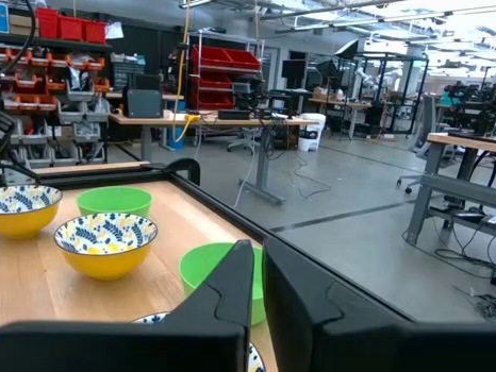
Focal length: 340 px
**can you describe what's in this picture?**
a dark gripper reaches over a wooden table with green and yellow patterned bowls, in a big workshop with desks, shelves and cables.

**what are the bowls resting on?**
a wooden tabletop

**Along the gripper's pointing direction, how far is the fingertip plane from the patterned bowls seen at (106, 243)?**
32.1 cm

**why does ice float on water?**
ice is less dense than liquid water, because water expands when it freezes.

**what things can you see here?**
bowls, desks, storage bins, cables, a white bucket

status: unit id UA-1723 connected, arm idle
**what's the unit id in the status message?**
the unit id is UA-1723.

